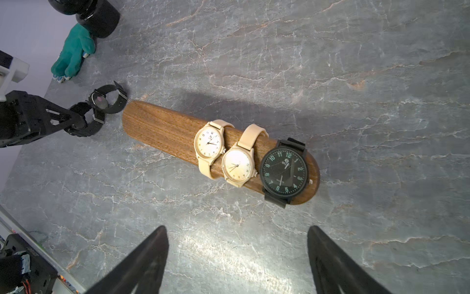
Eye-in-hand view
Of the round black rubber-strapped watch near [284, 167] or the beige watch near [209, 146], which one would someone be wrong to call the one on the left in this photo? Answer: The round black rubber-strapped watch.
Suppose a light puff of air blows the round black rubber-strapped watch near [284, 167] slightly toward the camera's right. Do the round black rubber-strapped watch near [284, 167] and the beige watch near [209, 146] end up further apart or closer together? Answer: Further apart.
